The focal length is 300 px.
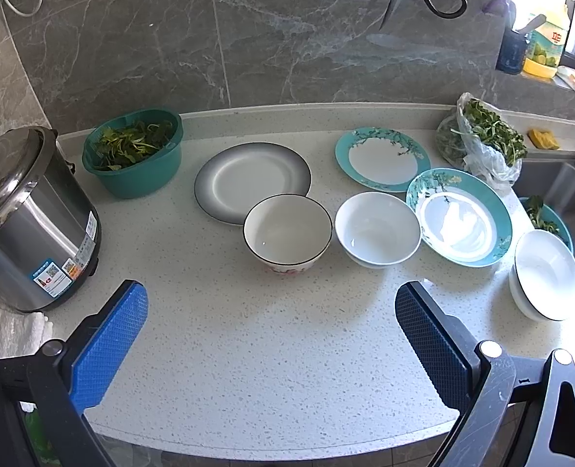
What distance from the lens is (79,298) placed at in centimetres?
38.1

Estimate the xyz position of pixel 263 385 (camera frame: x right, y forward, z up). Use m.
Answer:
(-0.027, 0.324, -0.183)

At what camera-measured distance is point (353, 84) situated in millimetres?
498

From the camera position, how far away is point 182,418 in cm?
29.4

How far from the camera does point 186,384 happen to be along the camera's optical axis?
0.322 metres

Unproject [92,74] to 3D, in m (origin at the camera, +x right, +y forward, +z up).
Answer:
(-0.369, 0.415, 0.291)

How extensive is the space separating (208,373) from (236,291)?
0.121 m

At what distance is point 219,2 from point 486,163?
55.2 centimetres

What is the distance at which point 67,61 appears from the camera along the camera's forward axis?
0.377 meters

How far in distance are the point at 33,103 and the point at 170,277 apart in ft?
1.597

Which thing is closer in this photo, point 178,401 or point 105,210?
point 178,401

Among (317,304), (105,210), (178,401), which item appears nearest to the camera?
(178,401)

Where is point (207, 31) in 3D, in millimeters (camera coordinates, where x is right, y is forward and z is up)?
(-130, 394, 329)

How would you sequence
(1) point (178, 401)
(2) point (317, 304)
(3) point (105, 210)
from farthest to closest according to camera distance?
(3) point (105, 210) → (2) point (317, 304) → (1) point (178, 401)

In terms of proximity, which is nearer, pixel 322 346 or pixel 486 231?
pixel 322 346

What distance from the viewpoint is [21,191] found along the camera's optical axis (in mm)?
236

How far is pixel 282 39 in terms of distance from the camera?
421 millimetres

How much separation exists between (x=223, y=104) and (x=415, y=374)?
547mm

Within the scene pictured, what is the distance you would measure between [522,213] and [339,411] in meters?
0.507

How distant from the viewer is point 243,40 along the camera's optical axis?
41.7 cm

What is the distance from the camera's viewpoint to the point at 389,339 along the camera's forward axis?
35.6 centimetres

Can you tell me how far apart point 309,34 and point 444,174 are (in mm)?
346

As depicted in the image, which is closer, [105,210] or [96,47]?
[96,47]
